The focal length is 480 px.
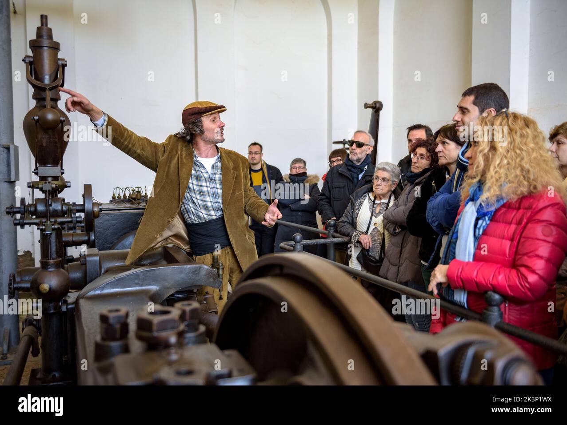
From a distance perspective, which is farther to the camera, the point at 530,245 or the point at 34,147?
the point at 34,147

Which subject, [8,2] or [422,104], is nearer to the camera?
[8,2]

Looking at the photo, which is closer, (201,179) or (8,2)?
(201,179)

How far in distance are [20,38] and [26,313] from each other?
347cm

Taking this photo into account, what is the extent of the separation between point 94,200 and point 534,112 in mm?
5031

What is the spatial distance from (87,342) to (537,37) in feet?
13.9

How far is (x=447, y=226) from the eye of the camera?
2.32 m

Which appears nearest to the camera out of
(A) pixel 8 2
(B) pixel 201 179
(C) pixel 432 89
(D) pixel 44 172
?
(D) pixel 44 172

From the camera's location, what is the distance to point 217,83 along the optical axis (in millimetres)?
6596

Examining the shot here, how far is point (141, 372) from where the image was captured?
2.24 feet

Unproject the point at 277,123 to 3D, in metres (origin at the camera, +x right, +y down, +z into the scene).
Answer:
(-0.08, -1.34, 7.18)

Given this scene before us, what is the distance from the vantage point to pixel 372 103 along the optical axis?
6.54 metres

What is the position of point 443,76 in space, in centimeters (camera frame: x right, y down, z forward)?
(187, -159, 557)

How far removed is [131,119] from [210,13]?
70.8 inches

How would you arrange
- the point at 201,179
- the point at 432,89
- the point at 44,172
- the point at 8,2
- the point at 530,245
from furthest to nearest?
the point at 432,89
the point at 8,2
the point at 201,179
the point at 44,172
the point at 530,245

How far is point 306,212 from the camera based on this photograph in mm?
5441

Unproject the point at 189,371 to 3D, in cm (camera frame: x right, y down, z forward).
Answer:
(-13, 22, 66)

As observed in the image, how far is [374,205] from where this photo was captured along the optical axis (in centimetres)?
362

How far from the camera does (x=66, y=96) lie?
5.78m

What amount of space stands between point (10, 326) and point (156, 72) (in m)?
3.98

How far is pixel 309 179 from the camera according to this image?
567 cm

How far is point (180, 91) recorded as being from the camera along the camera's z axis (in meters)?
6.64

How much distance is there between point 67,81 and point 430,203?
17.1 ft
